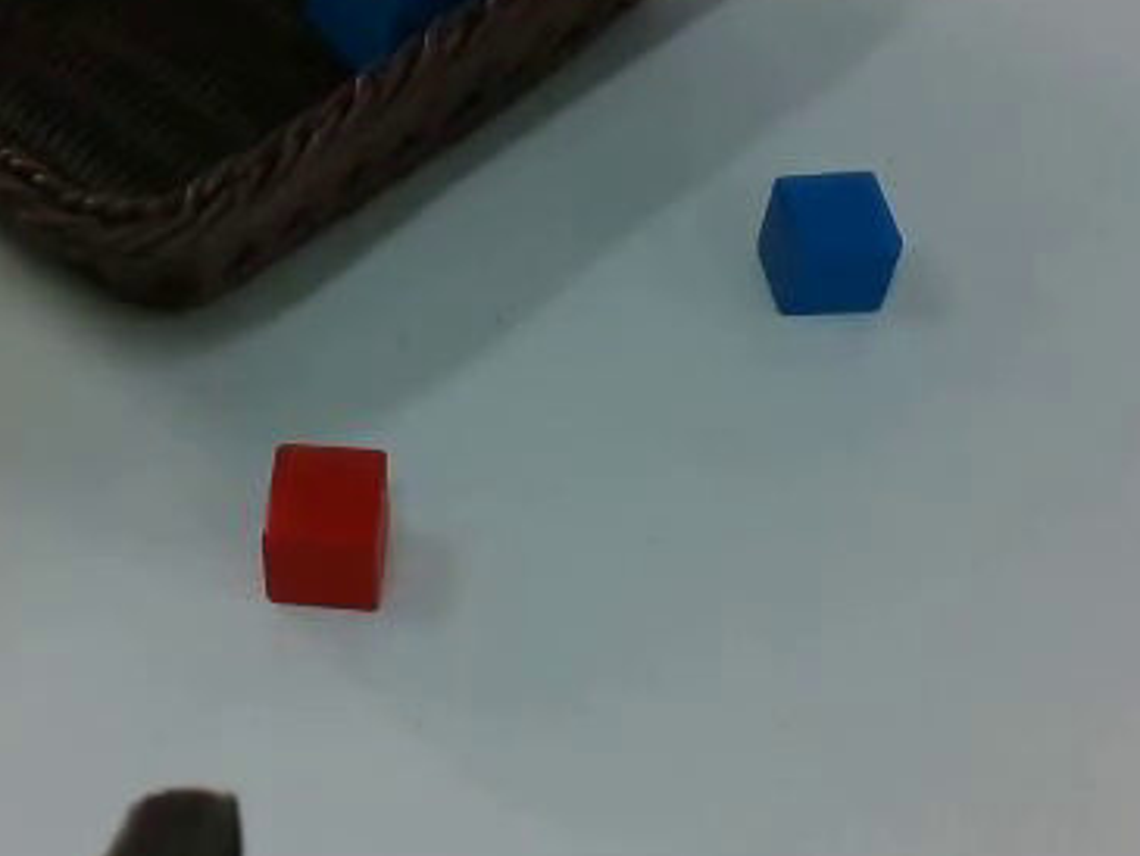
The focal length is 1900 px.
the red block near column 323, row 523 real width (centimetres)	3.0
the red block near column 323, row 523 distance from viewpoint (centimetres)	46.1
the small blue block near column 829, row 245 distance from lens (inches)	20.8
